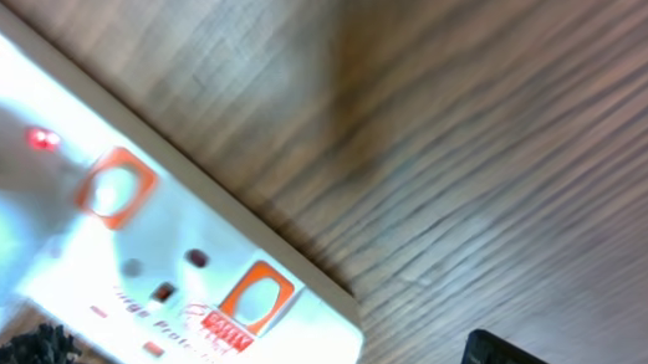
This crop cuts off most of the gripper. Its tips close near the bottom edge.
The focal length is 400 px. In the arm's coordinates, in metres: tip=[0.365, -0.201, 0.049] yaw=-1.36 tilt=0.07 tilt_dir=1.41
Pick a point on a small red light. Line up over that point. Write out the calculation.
Small red light: pixel (44, 141)
Going straight down, the gripper lands at: (276, 266)
Gap right in the image ~ -0.066 m
Gap up in the image ~ 0.041 m
Image right, in the arm's axes = (cos(yaw), sin(yaw)) = (cos(-1.36), sin(-1.36)) = (0.209, -0.978)
Image up, in the arm's axes = (-sin(yaw), cos(yaw)) = (0.978, 0.209)
Move = gap right * image right + gap up * image up = -0.066 * (0.209, -0.978) + 0.041 * (0.978, 0.209) = (0.026, 0.073) m
New position = tip + move = (0.365, -0.201) + (0.026, 0.073) = (0.391, -0.128) m
Distance to move = sqrt(0.026**2 + 0.073**2) = 0.077 m
Lined up to begin with (within 0.02 m)? 0.077 >= 0.02, so no
